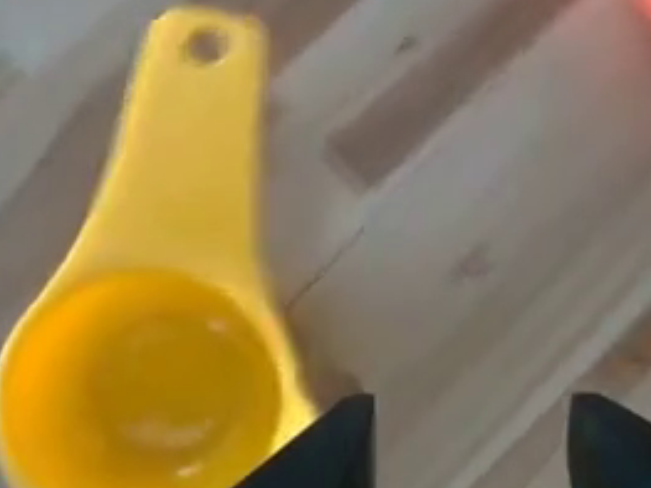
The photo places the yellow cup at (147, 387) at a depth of 228 millimetres.
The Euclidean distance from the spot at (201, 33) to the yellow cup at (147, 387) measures 97 millimetres.
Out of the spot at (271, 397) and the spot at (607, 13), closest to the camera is the spot at (271, 397).
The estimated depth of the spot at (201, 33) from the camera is 217 millimetres.
